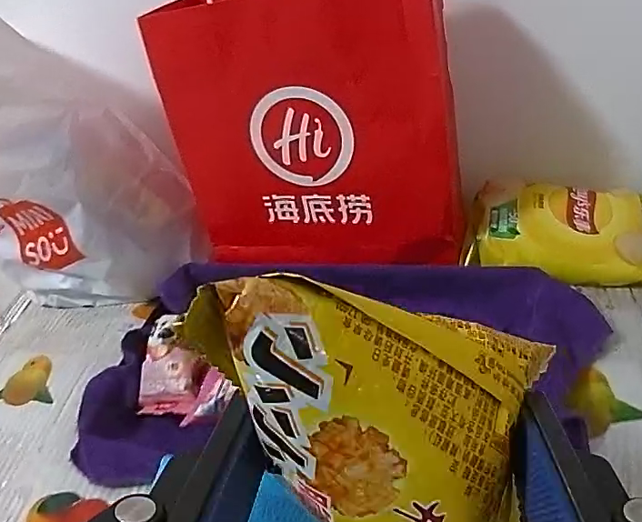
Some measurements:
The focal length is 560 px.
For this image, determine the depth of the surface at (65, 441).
42.2cm
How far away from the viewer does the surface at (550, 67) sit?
46.4cm
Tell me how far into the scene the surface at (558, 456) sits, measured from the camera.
8.5cm
